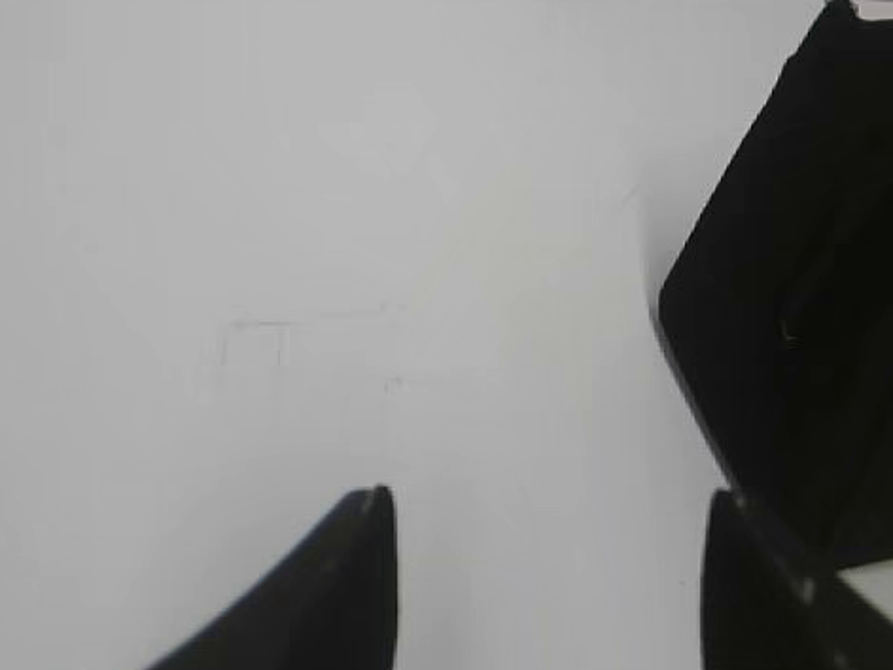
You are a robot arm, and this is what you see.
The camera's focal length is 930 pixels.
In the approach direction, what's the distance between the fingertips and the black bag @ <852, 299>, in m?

Roughly 0.223 m ahead of the tips.

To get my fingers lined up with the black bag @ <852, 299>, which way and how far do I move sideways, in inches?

4.5 in to the right, approximately.

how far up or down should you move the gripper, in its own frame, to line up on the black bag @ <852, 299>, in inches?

Go 1.8 in down.

